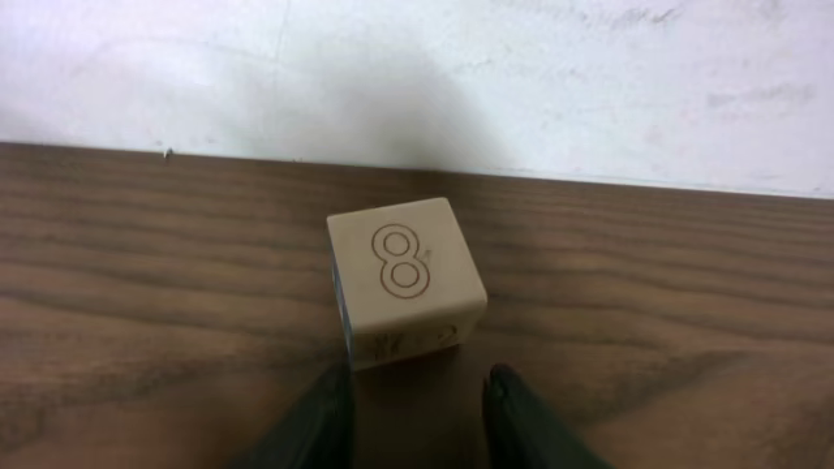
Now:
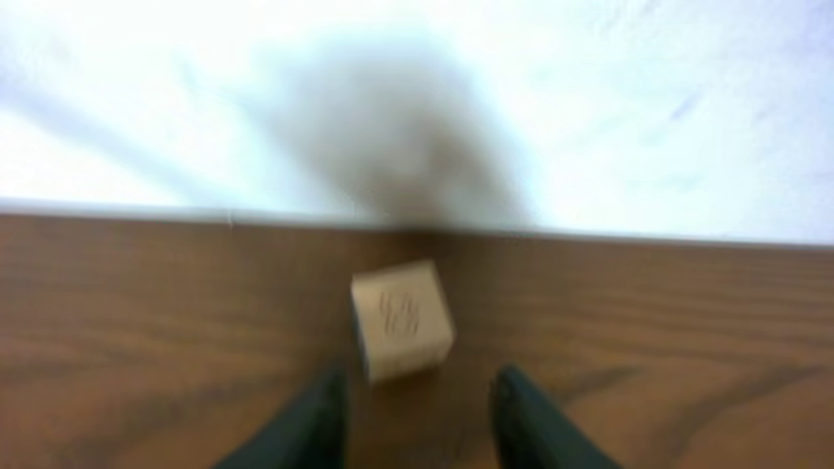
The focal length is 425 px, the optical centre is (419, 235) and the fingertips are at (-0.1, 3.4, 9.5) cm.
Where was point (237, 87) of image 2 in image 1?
out of view
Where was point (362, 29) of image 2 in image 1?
out of view
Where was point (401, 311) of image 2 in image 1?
[405, 258]
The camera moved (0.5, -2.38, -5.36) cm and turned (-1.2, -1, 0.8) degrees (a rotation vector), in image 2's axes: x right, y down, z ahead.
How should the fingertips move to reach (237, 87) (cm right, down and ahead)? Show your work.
In image 1: out of view, so can't triangulate
Depth ≈ 13.7 cm
Right of the camera = (x − centre x) × depth / focal length = (237 − 419) × 13.7 / 425 = -5.9 cm
Down from the camera = (y − centre y) × depth / focal length = (87 − 235) × 13.7 / 425 = -4.8 cm
From the fingertips = (right, down, depth) − fingertips = (-5.9, -4.8, 13.7) − (-0.1, 3.4, 9.5) = (-5.8, -8.2, 4.2) cm
Would the fingertips close on that exact spot? no
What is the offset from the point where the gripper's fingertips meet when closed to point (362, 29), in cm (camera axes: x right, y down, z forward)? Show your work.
In image 1: out of view, so can't triangulate
Depth ≈ 12.1 cm
Right of the camera = (x − centre x) × depth / focal length = (362 − 419) × 12.1 / 425 = -1.6 cm
Down from the camera = (y − centre y) × depth / focal length = (29 − 235) × 12.1 / 425 = -5.9 cm
From the fingertips = (right, down, depth) − fingertips = (-1.6, -5.9, 12.1) − (-0.1, 3.4, 9.5) = (-1.5, -9.3, 2.6) cm
Would the fingertips close on that exact spot? no
